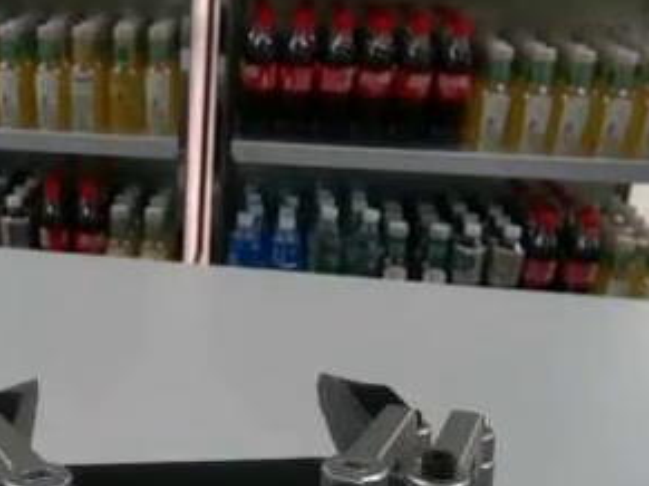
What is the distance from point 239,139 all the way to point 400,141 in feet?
0.99

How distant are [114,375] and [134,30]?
3.530 feet

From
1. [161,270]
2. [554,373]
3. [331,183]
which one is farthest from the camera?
[331,183]

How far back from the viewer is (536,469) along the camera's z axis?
0.42 metres

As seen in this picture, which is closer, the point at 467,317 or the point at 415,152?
the point at 467,317

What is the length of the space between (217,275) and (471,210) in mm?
1117

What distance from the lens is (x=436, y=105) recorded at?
1.45 meters

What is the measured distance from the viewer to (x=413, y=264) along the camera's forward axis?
1516 millimetres

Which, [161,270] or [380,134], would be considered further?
[380,134]

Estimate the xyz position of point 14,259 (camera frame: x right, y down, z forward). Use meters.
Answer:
(-0.262, 0.013, 0.593)

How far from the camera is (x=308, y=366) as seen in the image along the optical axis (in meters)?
0.49

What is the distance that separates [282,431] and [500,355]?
0.624ft

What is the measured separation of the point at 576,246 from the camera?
151.5 centimetres

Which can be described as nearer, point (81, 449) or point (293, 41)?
point (81, 449)

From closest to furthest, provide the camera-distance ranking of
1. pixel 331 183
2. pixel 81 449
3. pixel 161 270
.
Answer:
pixel 81 449, pixel 161 270, pixel 331 183

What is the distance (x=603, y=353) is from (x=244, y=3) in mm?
977

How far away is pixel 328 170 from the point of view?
167.5 centimetres

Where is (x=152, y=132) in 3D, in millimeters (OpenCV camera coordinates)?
(-333, -213, 1408)

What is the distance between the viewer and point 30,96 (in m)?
1.39

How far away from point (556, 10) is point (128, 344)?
4.875 feet

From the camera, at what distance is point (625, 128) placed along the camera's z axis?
1471mm

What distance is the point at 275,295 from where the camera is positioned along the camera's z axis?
1.932 ft

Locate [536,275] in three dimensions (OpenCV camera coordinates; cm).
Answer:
(40.1, 6.6, 152.3)
